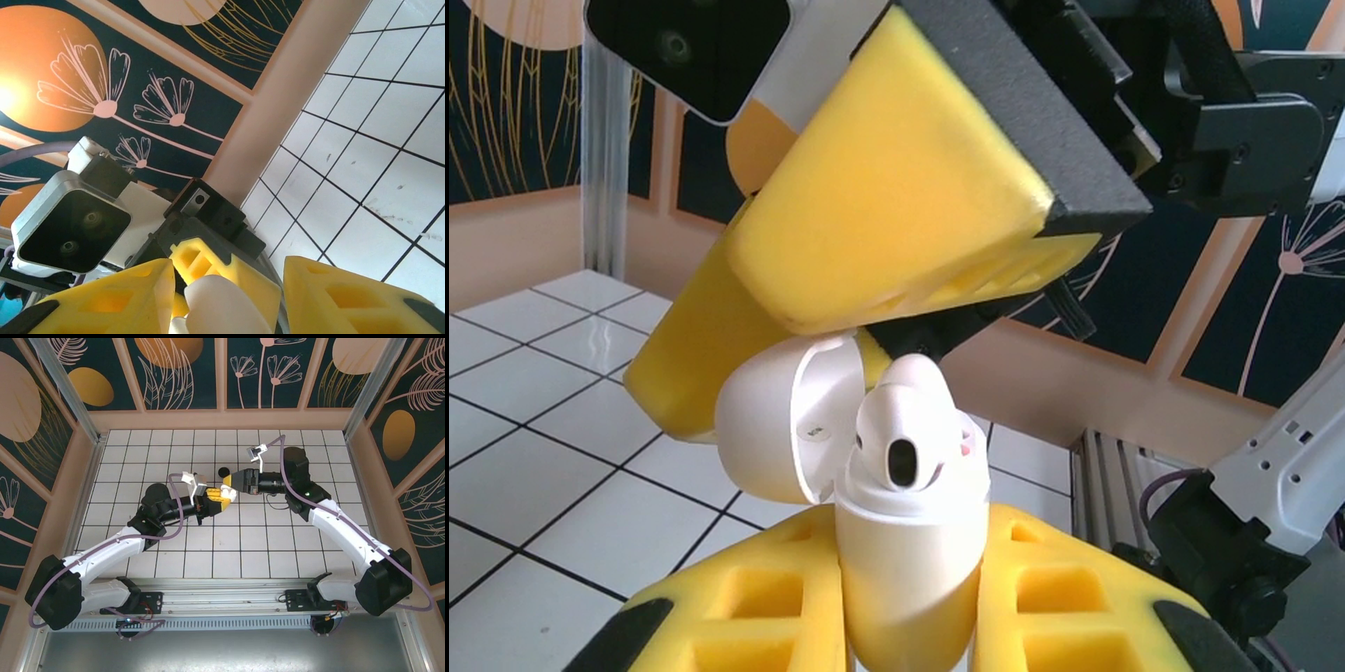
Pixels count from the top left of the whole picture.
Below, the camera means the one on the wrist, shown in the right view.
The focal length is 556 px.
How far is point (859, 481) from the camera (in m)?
0.07
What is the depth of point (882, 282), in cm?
6.8
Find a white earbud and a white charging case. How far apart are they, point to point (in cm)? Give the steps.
White earbud: at (903, 435), depth ≈ 6.8 cm
White charging case: at (909, 595), depth ≈ 6.8 cm
Difference in the image plane ≈ 2.0 cm
Depth difference = 6.8 - 6.8 = 0.0 cm
Straight-line distance = sqrt(difference in the image plane^2 + depth difference^2) = sqrt(2.0^2 + 0.0^2) = 2.0 cm
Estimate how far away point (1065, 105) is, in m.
0.09
